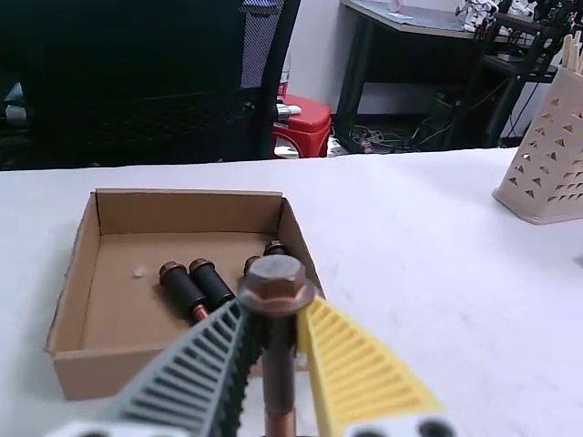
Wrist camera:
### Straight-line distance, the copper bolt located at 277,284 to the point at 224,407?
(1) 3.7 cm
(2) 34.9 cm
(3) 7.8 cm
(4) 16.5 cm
1

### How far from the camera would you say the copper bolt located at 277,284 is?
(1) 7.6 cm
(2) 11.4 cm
2

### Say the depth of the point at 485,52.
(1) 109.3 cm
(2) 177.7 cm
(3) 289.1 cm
2

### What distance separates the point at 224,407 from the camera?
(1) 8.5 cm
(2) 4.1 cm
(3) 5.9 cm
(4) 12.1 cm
1

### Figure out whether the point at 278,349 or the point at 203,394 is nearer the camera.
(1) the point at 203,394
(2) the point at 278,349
1

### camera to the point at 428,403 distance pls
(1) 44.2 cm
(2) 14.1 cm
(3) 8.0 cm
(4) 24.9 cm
3

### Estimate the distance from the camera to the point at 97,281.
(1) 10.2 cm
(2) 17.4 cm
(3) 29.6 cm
3

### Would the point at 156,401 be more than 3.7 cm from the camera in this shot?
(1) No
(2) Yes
2

